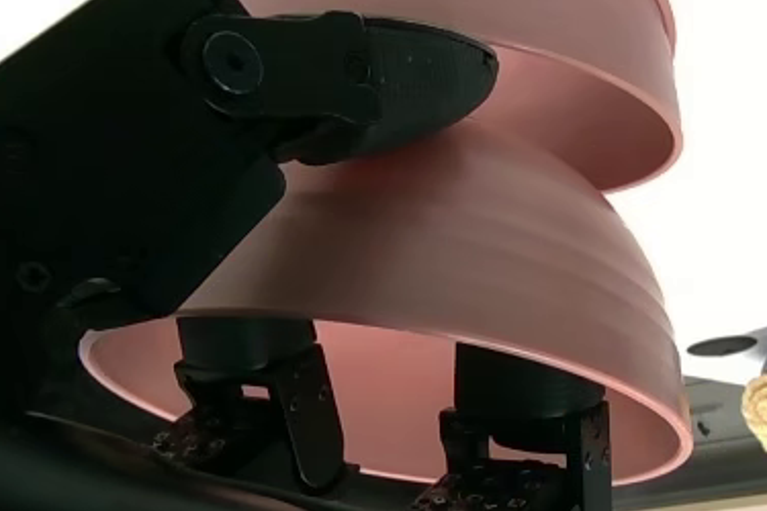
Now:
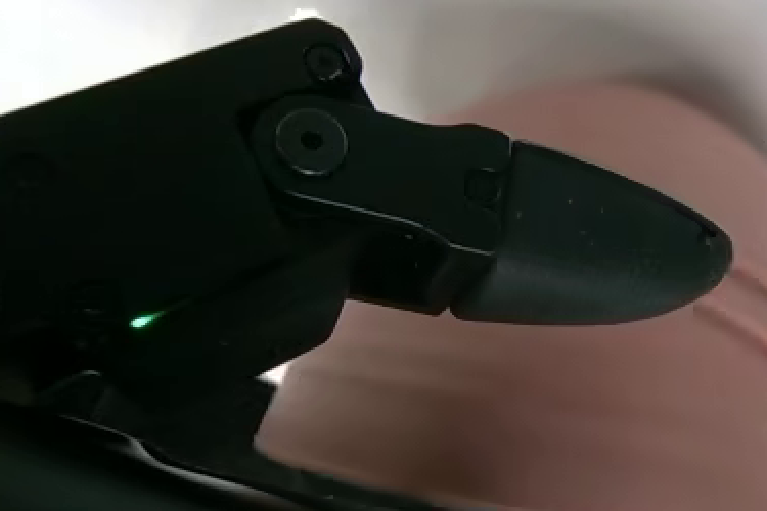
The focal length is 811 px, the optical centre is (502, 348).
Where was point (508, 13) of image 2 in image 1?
out of view
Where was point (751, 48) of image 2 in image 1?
out of view
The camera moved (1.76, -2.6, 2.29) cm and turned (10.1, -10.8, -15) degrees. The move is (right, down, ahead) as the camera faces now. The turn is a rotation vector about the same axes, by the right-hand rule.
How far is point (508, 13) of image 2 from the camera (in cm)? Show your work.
Same point in image 1: out of view, so can't triangulate
Estimated depth ≈ 18.5 cm
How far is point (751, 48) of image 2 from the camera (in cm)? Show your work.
Same point in image 1: out of view, so can't triangulate
Estimated depth ≈ 17.8 cm
